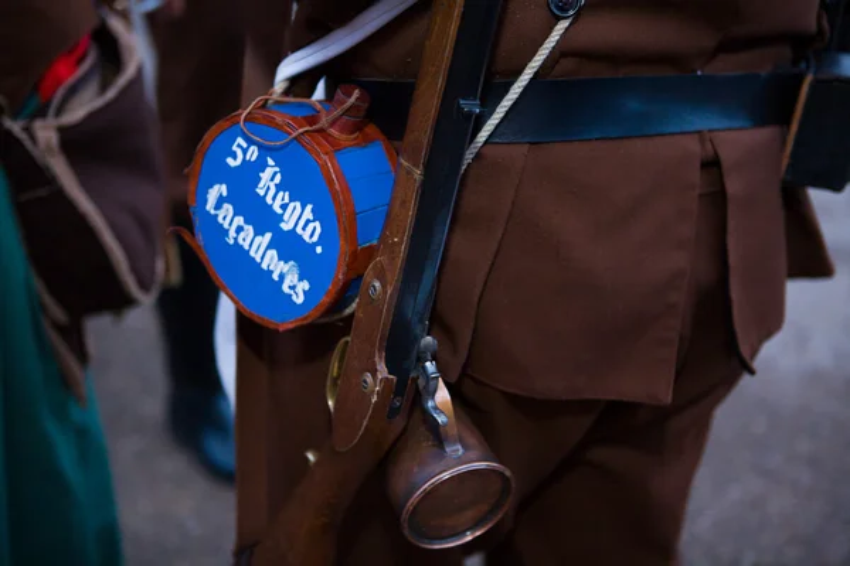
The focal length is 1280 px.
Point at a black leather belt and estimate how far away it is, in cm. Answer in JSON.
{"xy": [609, 106], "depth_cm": 94.3}
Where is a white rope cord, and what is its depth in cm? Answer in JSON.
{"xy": [516, 89], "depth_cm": 91.8}
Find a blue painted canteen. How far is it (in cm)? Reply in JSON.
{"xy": [291, 204], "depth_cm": 94.1}
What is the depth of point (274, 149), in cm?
94.2
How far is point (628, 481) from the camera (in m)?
1.080
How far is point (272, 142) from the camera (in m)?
0.937
